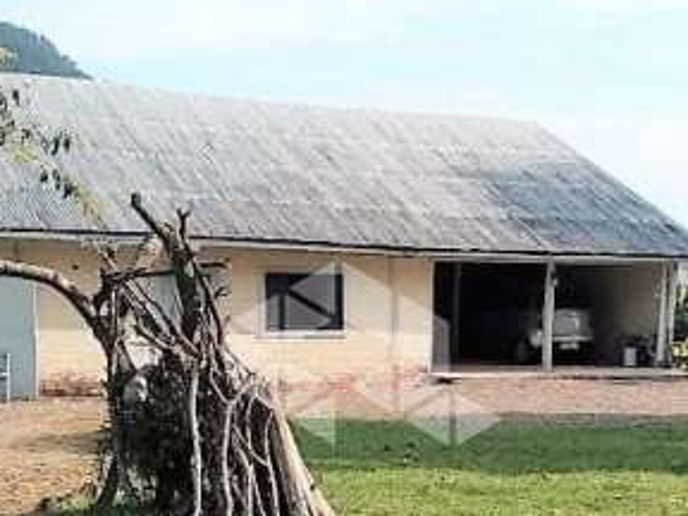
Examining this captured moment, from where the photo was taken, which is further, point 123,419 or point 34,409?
point 34,409

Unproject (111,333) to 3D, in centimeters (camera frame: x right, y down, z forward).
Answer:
(-178, 58, 894)

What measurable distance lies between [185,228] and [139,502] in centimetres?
223

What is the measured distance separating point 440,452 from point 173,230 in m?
4.79

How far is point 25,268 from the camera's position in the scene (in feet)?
28.1

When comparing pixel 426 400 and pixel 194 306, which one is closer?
pixel 194 306

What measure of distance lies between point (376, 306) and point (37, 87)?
821 cm

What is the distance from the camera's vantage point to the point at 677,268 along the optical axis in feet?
75.6

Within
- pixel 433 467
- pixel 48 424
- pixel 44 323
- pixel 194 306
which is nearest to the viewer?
pixel 194 306

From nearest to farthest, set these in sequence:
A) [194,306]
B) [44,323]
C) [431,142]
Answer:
1. [194,306]
2. [44,323]
3. [431,142]

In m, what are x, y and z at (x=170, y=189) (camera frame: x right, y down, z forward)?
(-3.03, -1.17, 20.71)

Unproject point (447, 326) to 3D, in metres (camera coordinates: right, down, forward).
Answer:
(2.09, 1.38, 23.45)

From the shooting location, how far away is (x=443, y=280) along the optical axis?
2579 cm

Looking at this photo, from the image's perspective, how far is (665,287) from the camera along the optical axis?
2313 centimetres

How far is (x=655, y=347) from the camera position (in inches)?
911

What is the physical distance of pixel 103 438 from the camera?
9.50m

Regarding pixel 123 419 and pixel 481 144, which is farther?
pixel 481 144

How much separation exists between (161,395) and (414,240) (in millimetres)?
12438

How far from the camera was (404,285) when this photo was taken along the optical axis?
2126 centimetres

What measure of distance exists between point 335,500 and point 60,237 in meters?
9.69

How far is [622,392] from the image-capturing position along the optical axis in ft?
62.6

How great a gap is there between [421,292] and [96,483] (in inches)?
486

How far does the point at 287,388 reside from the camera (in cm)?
1910
